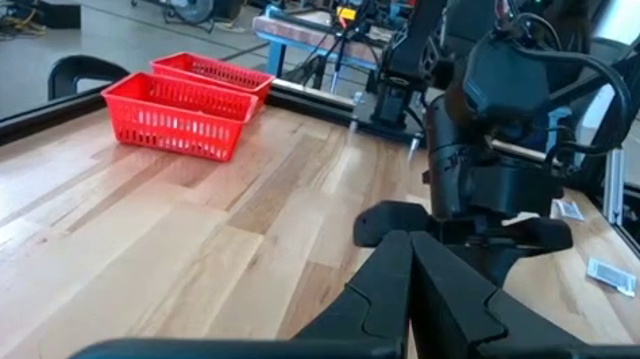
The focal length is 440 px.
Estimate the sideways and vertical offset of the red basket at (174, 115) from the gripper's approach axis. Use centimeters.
23.2 left and 4.0 down
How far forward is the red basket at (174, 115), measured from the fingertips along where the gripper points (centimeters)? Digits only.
38.1
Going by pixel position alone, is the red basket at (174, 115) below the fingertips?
no
